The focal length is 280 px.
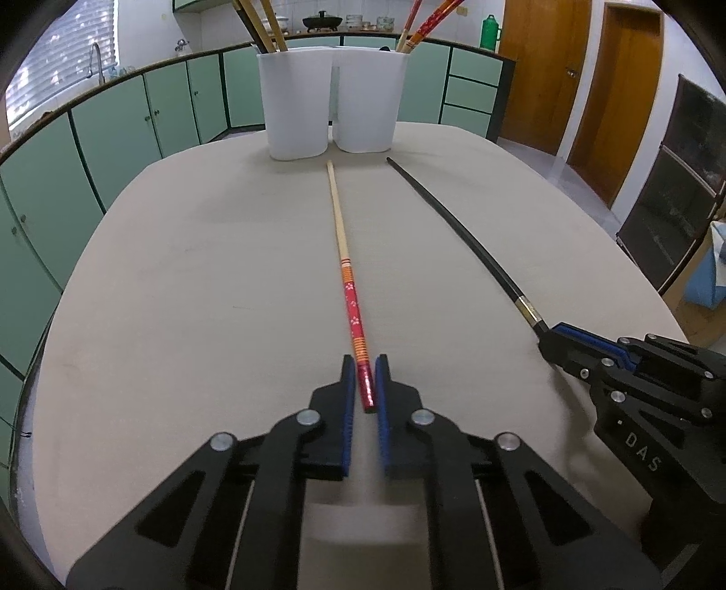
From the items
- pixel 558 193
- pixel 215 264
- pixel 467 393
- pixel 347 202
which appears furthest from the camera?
pixel 558 193

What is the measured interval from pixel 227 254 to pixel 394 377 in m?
0.130

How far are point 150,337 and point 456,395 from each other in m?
0.165

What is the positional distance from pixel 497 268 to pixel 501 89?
2.063m

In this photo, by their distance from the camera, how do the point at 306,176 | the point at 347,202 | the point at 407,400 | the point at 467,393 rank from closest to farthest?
1. the point at 407,400
2. the point at 467,393
3. the point at 347,202
4. the point at 306,176

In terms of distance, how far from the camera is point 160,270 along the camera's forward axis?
15.6 cm

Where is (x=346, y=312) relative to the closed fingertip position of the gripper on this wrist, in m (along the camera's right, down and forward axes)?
(-0.009, -0.028, 0.012)

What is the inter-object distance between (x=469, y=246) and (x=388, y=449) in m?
0.151

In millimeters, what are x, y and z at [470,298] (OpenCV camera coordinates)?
(60, 0, 151)

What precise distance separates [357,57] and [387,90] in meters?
0.048

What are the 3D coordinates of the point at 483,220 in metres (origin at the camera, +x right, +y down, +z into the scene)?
(0.095, -0.063, 0.205)

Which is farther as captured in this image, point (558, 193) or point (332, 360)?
point (558, 193)

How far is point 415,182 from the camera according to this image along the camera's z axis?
0.232m

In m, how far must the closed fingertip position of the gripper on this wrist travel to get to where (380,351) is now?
0.012

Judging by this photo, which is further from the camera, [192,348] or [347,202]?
[347,202]

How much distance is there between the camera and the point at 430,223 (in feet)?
0.640

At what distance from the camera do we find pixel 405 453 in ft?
0.223

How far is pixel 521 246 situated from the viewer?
0.187 meters

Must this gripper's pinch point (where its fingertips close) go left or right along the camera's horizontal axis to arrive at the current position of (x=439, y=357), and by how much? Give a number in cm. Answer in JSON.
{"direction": "right", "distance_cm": 3.6}

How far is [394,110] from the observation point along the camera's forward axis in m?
0.249

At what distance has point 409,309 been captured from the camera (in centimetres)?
14.5

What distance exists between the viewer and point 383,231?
186 millimetres

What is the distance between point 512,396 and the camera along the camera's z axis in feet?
0.374

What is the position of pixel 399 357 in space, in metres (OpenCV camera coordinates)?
(0.016, 0.028, 0.127)

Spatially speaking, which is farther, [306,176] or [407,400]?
[306,176]

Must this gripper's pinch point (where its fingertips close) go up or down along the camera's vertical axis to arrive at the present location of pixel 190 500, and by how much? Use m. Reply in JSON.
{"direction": "down", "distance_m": 0.017}

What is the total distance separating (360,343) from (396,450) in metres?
0.063
